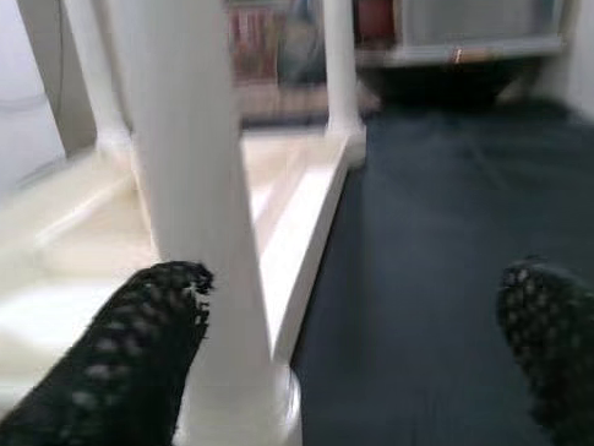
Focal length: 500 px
Operator: need distance the spot at pixel (266, 344) to the spot at pixel (472, 48)
I need it in m.
Robot: 0.825 m
Operator: Can you tell how far the spot at pixel (232, 409) is from the camera? I need it in m.
Robot: 0.179 m
Operator: distance camera the spot at pixel (386, 184)
I need it in m.
Robot: 0.560 m
Operator: If you stretched a string from the spot at pixel (386, 184) straight to the spot at pixel (410, 306), how long would it be? I need it in m.
Robot: 0.258 m
Operator: i need the depth for the spot at pixel (129, 15)
I need it in m.
Robot: 0.137 m
Operator: What's the depth of the spot at pixel (398, 445) in this frame? I need it in m.
Robot: 0.217 m
Operator: Say the depth of the spot at pixel (410, 306). I need it in m.
Robot: 0.323 m
Operator: Estimate the camera's range to the spot at pixel (266, 344). I need it in m.
Robot: 0.178 m
